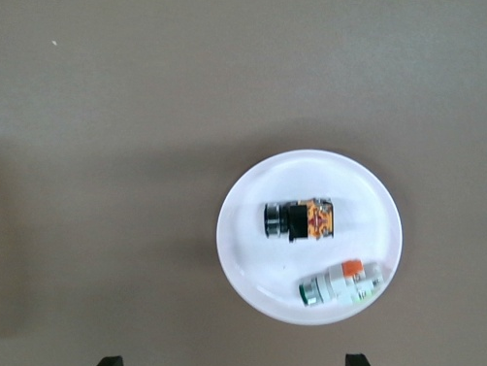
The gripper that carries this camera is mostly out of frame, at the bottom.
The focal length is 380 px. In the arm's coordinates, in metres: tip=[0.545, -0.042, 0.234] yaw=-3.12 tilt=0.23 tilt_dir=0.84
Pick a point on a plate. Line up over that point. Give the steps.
Plate: at (264, 267)
Where the gripper would land: (281, 224)
Gap right in the picture ~ -0.020 m
Gap up in the picture ~ -0.058 m
Picture right, in the arm's axes = (cos(yaw), sin(yaw)) = (cos(-3.12), sin(-3.12)) = (-1.000, -0.022)
Picture up, in the arm's axes = (-sin(yaw), cos(yaw)) = (0.022, -1.000)
Move = gap right * picture right + gap up * picture up = -0.020 * (-1.000, -0.022) + (-0.058) * (0.022, -1.000) = (0.019, 0.058) m
Goal = tip + move = (0.545, -0.042) + (0.019, 0.058) = (0.564, 0.016) m
Length of the move = sqrt(0.019**2 + 0.058**2) = 0.061 m
Lined up before the move (within 0.02 m)? 0.061 >= 0.02, so no
